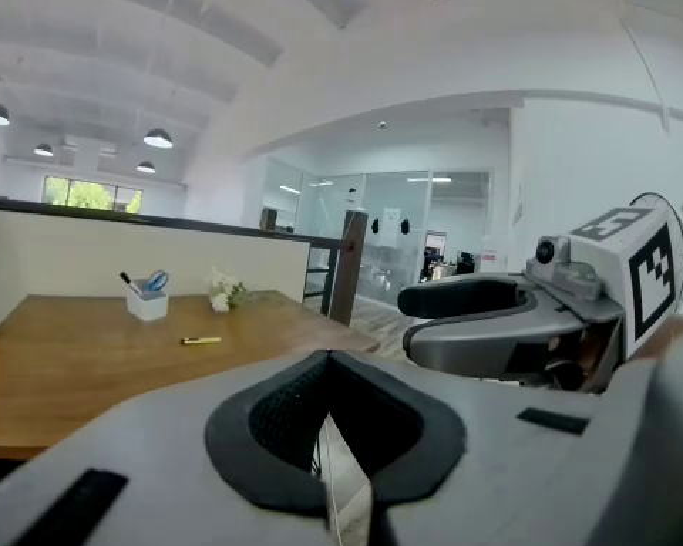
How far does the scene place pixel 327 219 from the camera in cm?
429.0

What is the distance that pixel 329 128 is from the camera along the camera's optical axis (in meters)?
1.962

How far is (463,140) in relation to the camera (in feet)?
8.874

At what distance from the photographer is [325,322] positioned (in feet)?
2.574

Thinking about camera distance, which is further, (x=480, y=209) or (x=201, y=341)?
(x=480, y=209)

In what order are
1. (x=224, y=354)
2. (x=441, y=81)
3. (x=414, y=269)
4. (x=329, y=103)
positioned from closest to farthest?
(x=224, y=354), (x=441, y=81), (x=329, y=103), (x=414, y=269)

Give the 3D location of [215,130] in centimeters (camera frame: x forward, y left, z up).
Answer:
(344.6, 263.9, 295.5)

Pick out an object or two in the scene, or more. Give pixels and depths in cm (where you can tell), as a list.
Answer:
- thin yellow utility knife [199, 340]: 47.1 cm
- wooden table [57, 371]
- white pen holder [148, 302]: 46.8 cm

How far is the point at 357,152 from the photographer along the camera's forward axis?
370.4 cm

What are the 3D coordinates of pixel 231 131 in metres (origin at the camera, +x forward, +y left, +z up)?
(3.049, 1.980, 2.518)

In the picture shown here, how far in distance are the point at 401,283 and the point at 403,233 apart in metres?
0.838

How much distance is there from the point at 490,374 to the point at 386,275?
369.1cm

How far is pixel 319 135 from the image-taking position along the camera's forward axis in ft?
7.098

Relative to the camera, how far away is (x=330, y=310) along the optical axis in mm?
1970

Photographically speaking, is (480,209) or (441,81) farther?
(480,209)

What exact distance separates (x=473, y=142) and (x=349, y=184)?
2.312 metres

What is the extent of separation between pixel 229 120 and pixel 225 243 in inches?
152.76

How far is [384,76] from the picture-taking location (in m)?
1.409
